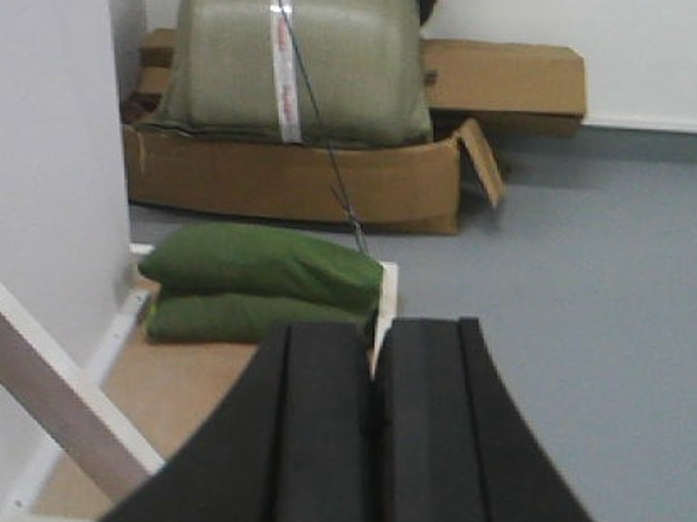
How much distance separates the camera from pixel column 103, row 261?
(A) 5.2ft
(B) 2.8ft
(C) 1.6ft

(A) 5.2ft

How much distance separates the camera from pixel column 600, row 148?
(A) 8.2ft
(B) 17.1ft
(C) 5.7ft
(D) 11.9ft

(A) 8.2ft

How much distance separates the camera from pixel column 689, row 153?
(A) 8.2ft
(B) 2.1ft
(C) 4.1ft
(D) 1.1ft

(A) 8.2ft

How much distance separates the camera from pixel column 639, row 51?
(A) 7.7ft
(B) 5.2ft
(C) 11.4ft
(D) 16.9ft

(A) 7.7ft

How much distance separates the camera from pixel column 88, row 490?
(A) 2.1ft
(B) 0.5ft
(C) 4.4ft
(D) 1.0ft

(C) 4.4ft

How much distance separates the camera from pixel column 157, row 353?
(A) 11.0ft
(B) 5.3ft
(C) 2.6ft

(B) 5.3ft

